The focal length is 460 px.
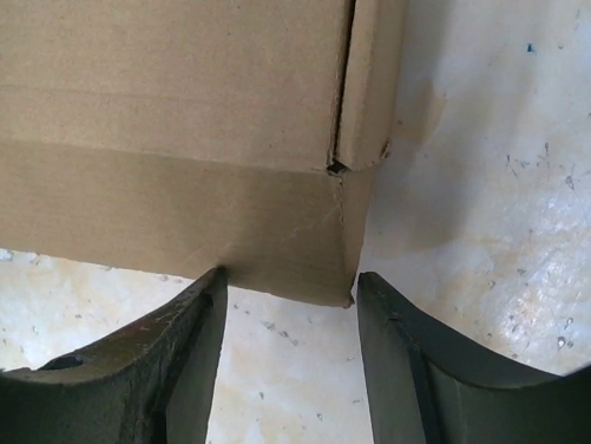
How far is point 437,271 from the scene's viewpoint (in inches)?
6.26

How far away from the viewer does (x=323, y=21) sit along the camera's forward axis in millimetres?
112

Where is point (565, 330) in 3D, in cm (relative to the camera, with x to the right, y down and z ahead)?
(8.9, 3.5, 14.9)

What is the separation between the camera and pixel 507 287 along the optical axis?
0.15 m

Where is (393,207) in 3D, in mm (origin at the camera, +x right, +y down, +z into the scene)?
(34, -5, 160)

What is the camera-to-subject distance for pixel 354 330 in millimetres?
171

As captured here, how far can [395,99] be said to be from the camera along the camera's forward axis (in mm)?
152

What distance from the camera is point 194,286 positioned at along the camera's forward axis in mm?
127

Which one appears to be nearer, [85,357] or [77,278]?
[85,357]

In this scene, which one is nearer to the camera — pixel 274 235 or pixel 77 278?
pixel 274 235

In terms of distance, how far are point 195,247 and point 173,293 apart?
0.146 ft

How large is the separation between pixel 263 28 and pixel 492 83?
7.6 centimetres

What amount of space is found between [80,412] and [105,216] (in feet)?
0.39

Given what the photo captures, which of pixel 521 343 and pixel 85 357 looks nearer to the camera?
pixel 85 357

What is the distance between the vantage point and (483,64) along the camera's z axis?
0.14 metres

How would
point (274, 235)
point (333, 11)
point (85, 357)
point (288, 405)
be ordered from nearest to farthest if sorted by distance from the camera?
point (85, 357) → point (333, 11) → point (274, 235) → point (288, 405)

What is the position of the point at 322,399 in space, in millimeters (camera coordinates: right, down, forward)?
(11, 70, 180)

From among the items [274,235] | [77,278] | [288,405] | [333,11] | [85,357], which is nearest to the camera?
[85,357]

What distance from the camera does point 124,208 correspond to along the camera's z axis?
0.15 metres

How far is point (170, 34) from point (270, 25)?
0.03 metres

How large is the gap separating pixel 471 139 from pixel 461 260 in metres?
0.04

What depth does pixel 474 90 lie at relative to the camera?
0.15 m
